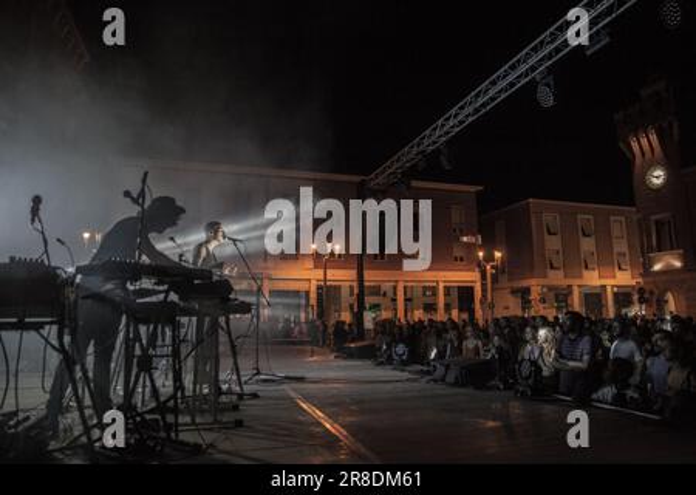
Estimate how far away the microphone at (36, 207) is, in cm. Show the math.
Edges: (36, 193), (34, 225)
Real size across the line of sight ≈ 22.7 cm
Size in pixels = √((36 - 34)² + (225 - 193)²) = 32 px
Focal length ≈ 490 px
Distance = focal length · real size / size in pixels = 490 · 22.7 / 32 = 347.6 cm
